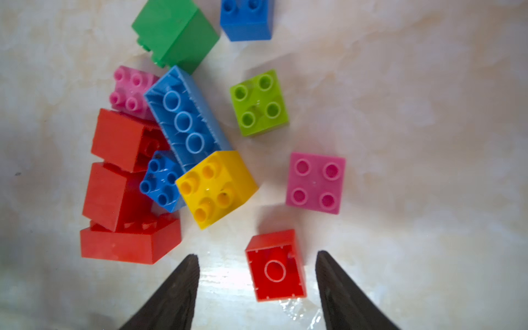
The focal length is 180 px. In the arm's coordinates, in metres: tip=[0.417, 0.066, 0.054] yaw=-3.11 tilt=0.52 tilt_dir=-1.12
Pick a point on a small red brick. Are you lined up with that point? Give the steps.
Small red brick: pixel (275, 267)
Going straight down, the gripper lands at: (266, 244)
Offset right in the picture ≈ 0.007 m
Offset up in the picture ≈ -0.013 m
Picture right, in the arm's axes = (cos(yaw), sin(yaw)) = (cos(-3.11), sin(-3.11)) = (-1.000, -0.032)
Picture up, in the arm's axes = (-sin(yaw), cos(yaw)) = (0.032, -1.000)
Move = offset right × picture right + offset up × picture up = 0.007 × (-1.000, -0.032) + (-0.013) × (0.032, -1.000) = (-0.007, 0.013) m
Target = tip + move = (0.417, 0.066) + (-0.007, 0.013) = (0.410, 0.079) m
Length of the move = √((-0.007)² + 0.013²) = 0.015 m
Lined up (within 0.02 m)? 0.015 < 0.02, so yes
